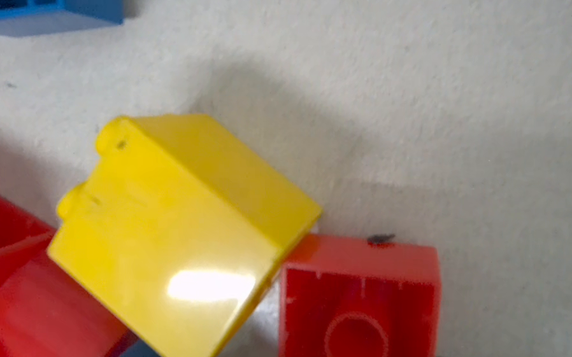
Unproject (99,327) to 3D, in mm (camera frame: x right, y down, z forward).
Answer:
(-45, 34, 119)

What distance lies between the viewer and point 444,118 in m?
0.098

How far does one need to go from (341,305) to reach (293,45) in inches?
2.31

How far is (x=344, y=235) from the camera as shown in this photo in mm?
111

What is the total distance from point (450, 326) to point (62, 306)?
3.79 inches

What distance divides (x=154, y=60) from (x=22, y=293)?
0.206ft

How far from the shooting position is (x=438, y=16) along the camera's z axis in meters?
0.095

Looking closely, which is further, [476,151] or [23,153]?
[23,153]

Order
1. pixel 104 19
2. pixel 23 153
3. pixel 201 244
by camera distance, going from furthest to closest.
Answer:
pixel 23 153 → pixel 104 19 → pixel 201 244

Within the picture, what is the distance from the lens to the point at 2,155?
139 millimetres

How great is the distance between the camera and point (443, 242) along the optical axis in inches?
4.06

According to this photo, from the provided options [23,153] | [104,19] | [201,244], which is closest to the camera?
[201,244]

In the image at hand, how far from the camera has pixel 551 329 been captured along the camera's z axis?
3.87 inches

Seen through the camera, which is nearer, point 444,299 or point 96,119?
point 444,299

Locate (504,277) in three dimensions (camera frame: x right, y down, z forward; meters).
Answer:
(0.054, 0.022, 0.100)

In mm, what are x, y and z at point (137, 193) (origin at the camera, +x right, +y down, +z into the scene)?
(-28, 2, 90)

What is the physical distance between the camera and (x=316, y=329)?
0.093m

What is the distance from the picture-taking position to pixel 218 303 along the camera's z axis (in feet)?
0.292

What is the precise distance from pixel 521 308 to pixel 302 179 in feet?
0.202

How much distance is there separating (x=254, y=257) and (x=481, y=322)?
0.198 feet

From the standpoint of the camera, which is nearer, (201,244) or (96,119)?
(201,244)

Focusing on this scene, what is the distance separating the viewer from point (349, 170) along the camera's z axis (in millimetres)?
108

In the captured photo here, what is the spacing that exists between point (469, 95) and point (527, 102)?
0.043ft
